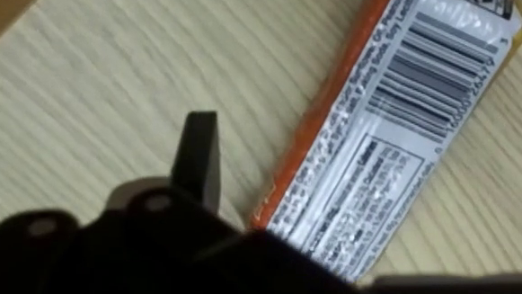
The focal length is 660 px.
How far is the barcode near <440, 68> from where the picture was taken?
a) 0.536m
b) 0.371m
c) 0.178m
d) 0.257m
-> c
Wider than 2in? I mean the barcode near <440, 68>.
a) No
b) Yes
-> a
